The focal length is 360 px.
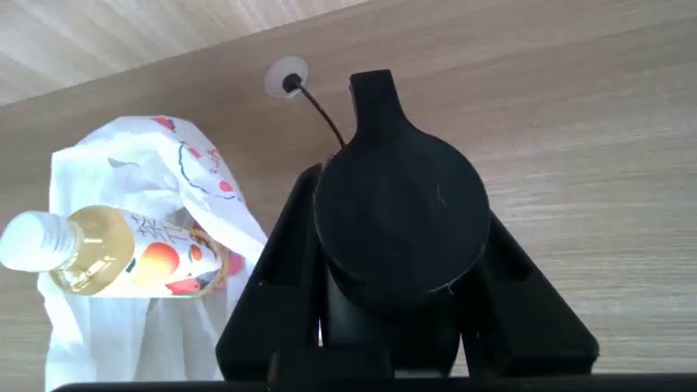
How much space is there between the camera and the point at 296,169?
39.8 cm

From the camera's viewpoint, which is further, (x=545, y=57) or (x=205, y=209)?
(x=545, y=57)

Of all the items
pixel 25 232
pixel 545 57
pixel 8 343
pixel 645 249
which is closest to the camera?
pixel 25 232

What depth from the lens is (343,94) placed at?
41.2 centimetres

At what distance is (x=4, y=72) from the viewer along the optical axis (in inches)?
20.90

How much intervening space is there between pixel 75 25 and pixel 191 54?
138mm

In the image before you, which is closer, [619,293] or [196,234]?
[619,293]

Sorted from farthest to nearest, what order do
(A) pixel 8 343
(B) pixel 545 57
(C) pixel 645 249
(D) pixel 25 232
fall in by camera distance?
(A) pixel 8 343
(B) pixel 545 57
(C) pixel 645 249
(D) pixel 25 232

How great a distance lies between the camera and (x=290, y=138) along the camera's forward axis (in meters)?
0.415

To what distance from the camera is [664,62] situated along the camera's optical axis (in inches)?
12.24

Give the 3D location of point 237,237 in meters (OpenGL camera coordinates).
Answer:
(-0.090, -0.035, -0.290)

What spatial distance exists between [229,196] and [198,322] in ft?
0.524

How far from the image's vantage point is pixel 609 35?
13.16 inches

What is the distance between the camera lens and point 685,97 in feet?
0.977

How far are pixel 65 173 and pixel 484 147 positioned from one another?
384mm

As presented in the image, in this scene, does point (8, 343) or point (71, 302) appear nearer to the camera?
point (71, 302)

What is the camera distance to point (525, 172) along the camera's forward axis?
1.061ft

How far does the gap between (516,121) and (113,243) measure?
36.6 cm

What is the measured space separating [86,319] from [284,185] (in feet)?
0.803

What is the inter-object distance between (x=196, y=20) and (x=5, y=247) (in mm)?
337

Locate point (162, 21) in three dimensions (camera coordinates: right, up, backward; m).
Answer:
(-0.236, 0.221, -0.447)

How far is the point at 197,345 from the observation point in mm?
367

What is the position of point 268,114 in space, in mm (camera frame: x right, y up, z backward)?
(-98, 99, -436)
